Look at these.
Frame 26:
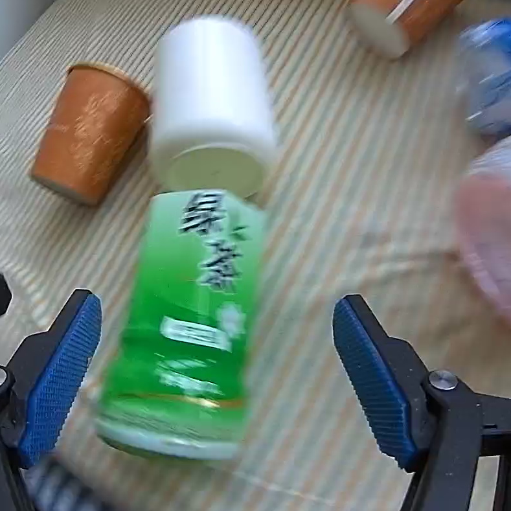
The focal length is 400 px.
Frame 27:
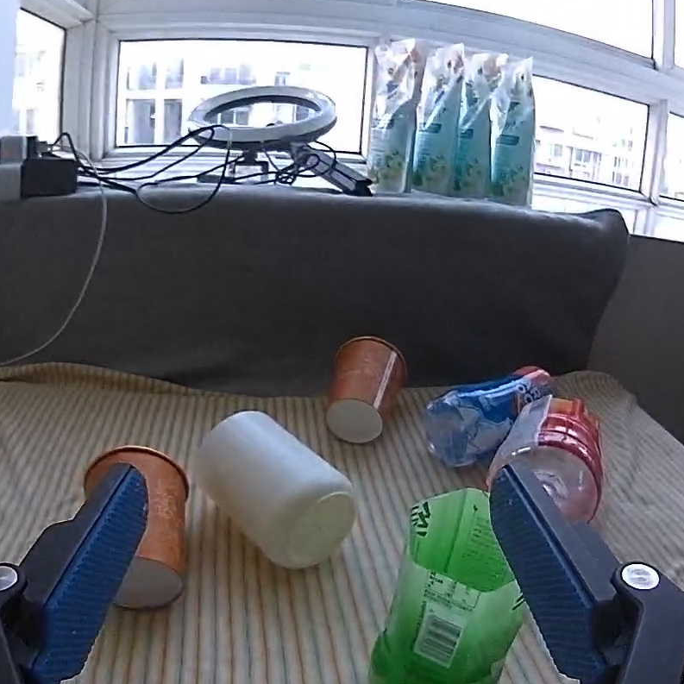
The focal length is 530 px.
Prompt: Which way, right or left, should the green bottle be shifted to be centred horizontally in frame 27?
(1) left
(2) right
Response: 1

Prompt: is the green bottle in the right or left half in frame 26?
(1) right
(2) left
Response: 2

